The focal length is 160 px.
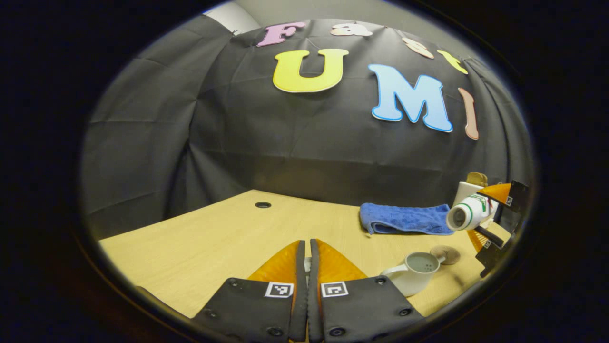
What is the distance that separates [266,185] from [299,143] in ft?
0.88

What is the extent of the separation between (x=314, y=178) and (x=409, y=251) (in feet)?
1.50

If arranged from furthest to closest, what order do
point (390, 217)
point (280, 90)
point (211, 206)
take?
point (280, 90) > point (211, 206) > point (390, 217)

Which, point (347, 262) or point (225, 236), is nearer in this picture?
point (347, 262)

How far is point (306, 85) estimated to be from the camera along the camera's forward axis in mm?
537

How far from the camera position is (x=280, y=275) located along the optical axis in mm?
75

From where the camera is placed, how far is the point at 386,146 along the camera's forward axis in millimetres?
509

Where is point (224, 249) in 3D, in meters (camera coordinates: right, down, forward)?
(-0.157, 0.170, 0.230)

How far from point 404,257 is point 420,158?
0.44 m

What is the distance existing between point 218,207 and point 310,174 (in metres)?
0.38

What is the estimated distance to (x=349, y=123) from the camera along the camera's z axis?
0.53 meters

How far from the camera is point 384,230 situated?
0.35 m

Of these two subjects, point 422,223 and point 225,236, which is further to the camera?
point 422,223

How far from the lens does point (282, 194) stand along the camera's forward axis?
674mm

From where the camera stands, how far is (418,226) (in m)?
0.31

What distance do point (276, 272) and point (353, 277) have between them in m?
0.05

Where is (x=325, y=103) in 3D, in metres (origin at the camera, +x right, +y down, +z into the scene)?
(0.084, -0.321, 0.544)

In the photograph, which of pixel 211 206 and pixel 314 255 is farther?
pixel 211 206

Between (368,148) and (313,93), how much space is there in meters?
0.34

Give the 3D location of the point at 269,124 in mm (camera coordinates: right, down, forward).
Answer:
(-152, -237, 597)

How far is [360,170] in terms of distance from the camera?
1.801 ft

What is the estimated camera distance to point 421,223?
0.32m

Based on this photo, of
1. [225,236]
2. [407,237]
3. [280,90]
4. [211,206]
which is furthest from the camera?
[280,90]
